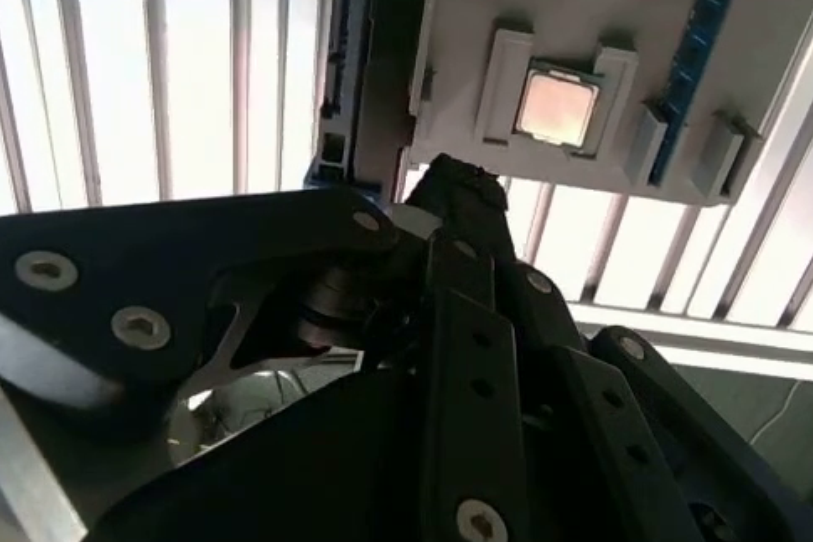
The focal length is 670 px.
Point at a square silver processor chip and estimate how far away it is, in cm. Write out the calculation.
Position in the image: (559, 101)
Opposite edges: (545, 141), (567, 73)
Apparent size = sqrt((567 - 545)**2 + (141 - 73)**2) = 71 px
Real size ~ 3.3 cm
Distance from the camera = focal length * real size / apparent size = 670 * 3.3 / 71 = 31.1 cm
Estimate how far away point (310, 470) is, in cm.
7.0
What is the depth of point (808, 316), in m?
0.387
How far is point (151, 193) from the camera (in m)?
0.358
